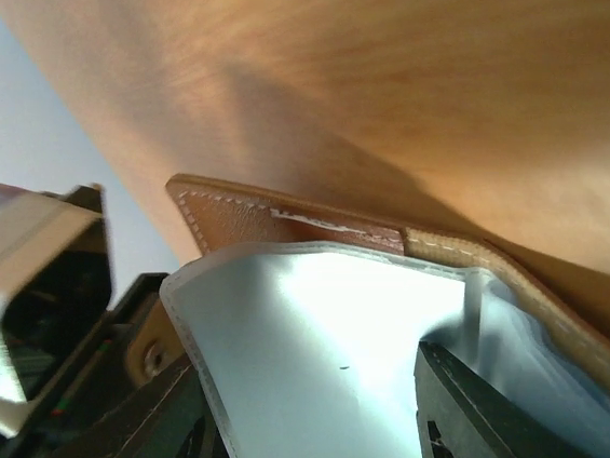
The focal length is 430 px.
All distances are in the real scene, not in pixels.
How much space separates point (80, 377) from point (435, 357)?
0.121 metres

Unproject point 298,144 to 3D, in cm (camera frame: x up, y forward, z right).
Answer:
(1.9, 9.6, -0.1)

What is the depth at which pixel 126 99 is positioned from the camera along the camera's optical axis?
215 millimetres

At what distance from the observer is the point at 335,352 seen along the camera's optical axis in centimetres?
11.0

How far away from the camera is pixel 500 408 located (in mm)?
64

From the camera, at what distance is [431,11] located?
0.156 feet

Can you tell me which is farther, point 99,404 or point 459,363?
point 99,404

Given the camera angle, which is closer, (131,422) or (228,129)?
(131,422)

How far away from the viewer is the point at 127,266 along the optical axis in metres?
0.706

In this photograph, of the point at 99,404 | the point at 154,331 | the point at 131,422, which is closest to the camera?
the point at 131,422

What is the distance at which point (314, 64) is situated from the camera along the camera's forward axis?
72mm

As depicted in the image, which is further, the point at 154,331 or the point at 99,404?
the point at 154,331

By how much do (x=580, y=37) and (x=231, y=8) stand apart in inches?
2.55

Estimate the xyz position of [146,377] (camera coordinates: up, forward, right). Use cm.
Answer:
(-5.2, 15.1, -5.6)

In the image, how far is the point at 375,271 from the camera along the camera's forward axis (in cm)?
8.7

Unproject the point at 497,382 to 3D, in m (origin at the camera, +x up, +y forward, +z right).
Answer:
(-0.028, 0.077, 0.035)

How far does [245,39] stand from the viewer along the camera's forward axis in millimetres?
85

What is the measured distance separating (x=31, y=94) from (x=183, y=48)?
599 mm

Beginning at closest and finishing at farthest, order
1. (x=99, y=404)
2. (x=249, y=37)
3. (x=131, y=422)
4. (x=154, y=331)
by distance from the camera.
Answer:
(x=131, y=422) < (x=249, y=37) < (x=99, y=404) < (x=154, y=331)

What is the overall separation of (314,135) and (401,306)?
0.040 m

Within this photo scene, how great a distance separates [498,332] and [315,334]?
4.8cm

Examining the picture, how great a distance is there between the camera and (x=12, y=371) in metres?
0.116

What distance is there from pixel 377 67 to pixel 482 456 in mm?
60
